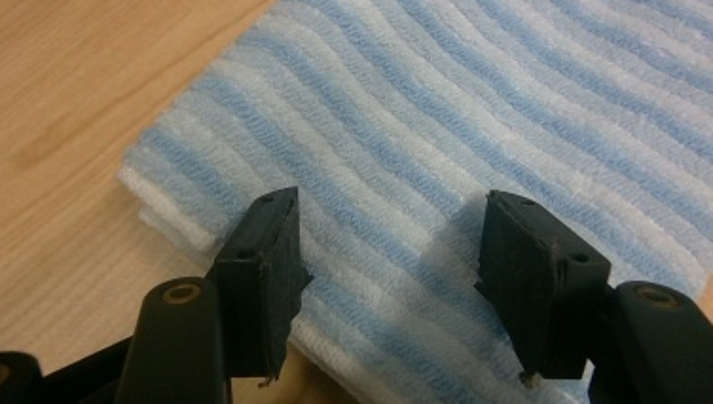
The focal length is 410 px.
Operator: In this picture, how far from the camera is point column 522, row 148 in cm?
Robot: 12.5 centimetres
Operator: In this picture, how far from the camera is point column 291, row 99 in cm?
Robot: 10.2 centimetres
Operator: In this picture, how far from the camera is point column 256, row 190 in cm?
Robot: 9.6 centimetres
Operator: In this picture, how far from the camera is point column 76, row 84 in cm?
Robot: 13.0 centimetres
